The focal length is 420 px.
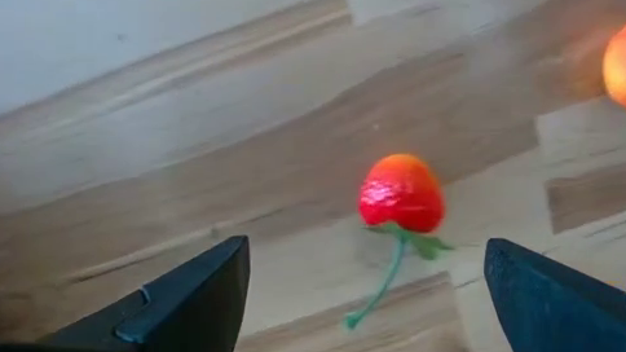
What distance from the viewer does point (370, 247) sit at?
5.64 inches

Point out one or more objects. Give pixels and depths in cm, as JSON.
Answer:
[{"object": "small red stemmed strawberry", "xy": [402, 193], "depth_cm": 12.4}]

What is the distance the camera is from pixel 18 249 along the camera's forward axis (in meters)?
0.138

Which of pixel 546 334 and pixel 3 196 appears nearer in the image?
pixel 546 334

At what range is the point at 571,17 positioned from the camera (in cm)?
12.4

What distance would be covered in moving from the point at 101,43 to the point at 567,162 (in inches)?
5.89

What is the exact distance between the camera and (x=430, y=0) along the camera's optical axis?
0.398 feet

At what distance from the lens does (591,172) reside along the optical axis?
138 millimetres

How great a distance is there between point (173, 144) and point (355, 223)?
0.207 feet

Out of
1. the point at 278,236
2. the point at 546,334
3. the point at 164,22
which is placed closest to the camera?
the point at 546,334

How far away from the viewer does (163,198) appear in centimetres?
13.5

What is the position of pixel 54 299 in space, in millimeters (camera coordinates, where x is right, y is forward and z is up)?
(-88, 143, -42)

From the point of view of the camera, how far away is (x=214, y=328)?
0.082 meters

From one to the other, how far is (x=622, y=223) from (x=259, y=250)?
129 mm

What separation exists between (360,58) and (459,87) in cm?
3.2

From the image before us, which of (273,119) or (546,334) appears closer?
(546,334)

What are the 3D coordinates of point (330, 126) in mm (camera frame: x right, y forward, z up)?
(6, 131, 15)

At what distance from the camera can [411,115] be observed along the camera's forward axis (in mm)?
131
